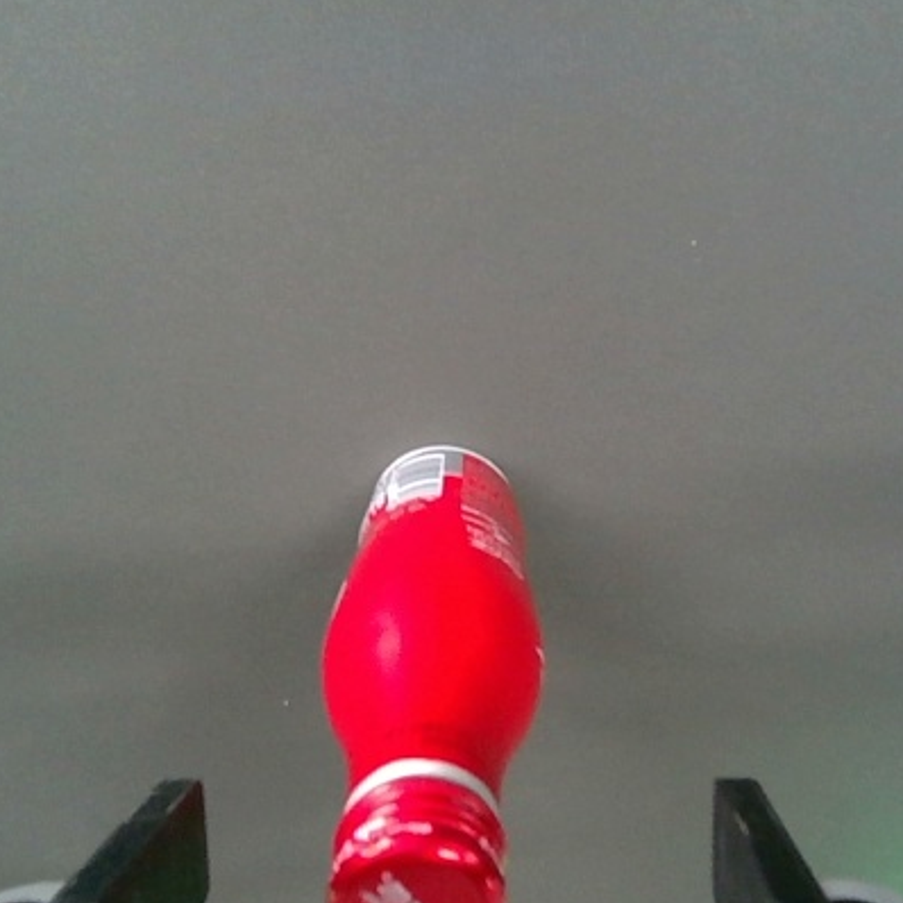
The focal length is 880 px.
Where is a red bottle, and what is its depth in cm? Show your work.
Position in the image: (432, 652)
Endpoints: (330, 712), (532, 712)
Size in the image = 532 - 330 = 202 px
Physical size ≈ 4.3 cm
Distance from the camera = focal length · physical size / size in the image = 880 · 4.3 / 202 = 18.7 cm
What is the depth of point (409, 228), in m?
0.277
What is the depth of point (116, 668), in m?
0.316
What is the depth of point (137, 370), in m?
0.285
